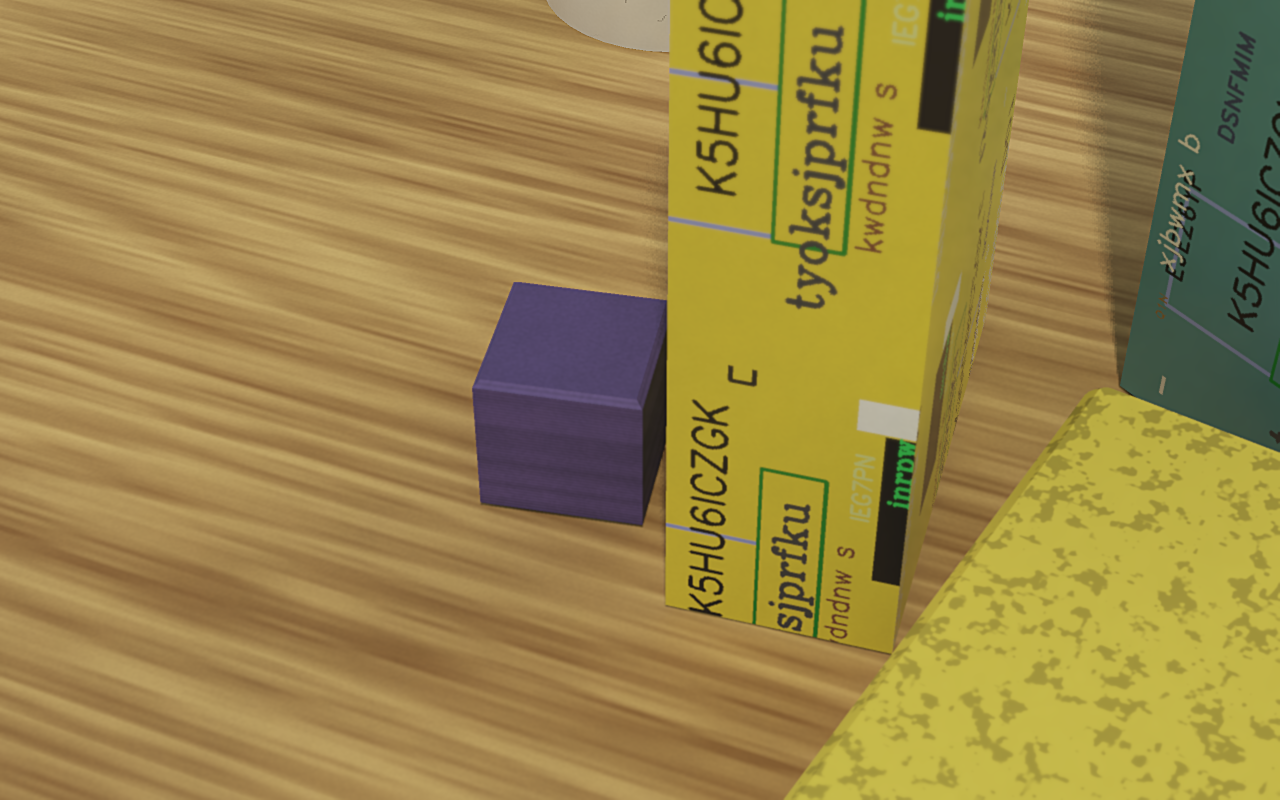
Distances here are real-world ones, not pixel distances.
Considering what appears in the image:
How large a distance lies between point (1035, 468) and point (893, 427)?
25 millimetres

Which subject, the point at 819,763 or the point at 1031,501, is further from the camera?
the point at 1031,501

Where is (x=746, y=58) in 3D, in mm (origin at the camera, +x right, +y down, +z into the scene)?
(13, -43, 265)

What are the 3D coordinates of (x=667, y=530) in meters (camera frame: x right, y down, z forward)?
(0.004, 0.020, 0.324)

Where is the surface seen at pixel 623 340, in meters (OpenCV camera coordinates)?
(-0.003, -0.010, 0.342)

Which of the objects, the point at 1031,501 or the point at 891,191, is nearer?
the point at 891,191

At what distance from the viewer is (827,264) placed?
0.925ft

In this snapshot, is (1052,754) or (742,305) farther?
(742,305)

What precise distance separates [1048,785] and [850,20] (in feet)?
0.319

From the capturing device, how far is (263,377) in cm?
37.7

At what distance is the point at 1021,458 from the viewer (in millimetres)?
361

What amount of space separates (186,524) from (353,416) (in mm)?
36

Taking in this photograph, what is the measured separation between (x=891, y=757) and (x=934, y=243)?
0.066m

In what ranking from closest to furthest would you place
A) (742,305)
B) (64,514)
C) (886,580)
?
(742,305), (886,580), (64,514)

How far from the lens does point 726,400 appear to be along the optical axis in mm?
303

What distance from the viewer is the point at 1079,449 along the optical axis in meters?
0.309

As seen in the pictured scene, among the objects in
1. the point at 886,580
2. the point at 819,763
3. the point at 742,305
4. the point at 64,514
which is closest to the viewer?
the point at 819,763

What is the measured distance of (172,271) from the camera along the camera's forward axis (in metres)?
0.400

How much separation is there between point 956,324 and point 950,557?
0.134ft

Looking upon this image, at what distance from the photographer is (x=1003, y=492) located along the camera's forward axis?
0.355 m

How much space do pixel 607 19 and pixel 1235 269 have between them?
166mm

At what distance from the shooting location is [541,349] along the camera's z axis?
34.0 centimetres

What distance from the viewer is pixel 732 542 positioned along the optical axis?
1.054 ft
